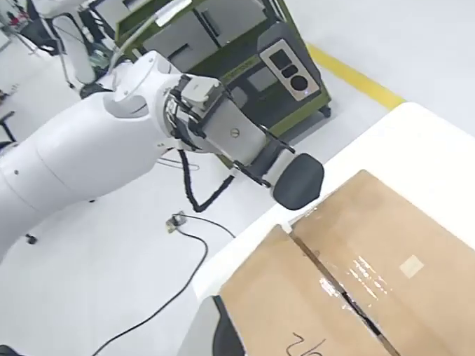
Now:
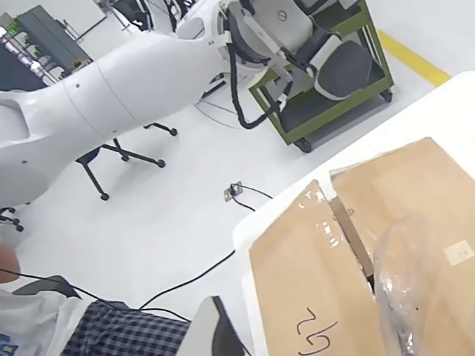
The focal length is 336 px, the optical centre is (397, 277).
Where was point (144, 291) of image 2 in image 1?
[91, 342]
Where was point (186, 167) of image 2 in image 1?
[118, 200]
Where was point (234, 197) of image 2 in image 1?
[177, 227]
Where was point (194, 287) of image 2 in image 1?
[149, 329]
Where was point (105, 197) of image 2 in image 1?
[32, 240]
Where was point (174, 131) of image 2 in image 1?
hidden
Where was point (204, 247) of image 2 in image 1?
[151, 285]
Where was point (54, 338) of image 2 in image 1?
out of view
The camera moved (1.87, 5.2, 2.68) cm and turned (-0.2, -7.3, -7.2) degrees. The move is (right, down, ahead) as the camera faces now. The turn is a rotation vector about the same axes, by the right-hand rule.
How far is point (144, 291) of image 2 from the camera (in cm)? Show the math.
Match in image 1: (91, 342)
Lens distortion: too large to triangulate
Depth by eye ≈ 164.5 cm
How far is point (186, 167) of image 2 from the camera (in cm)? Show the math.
Match in image 1: (118, 200)
Lens distortion: too large to triangulate
Depth by eye ≈ 214.8 cm
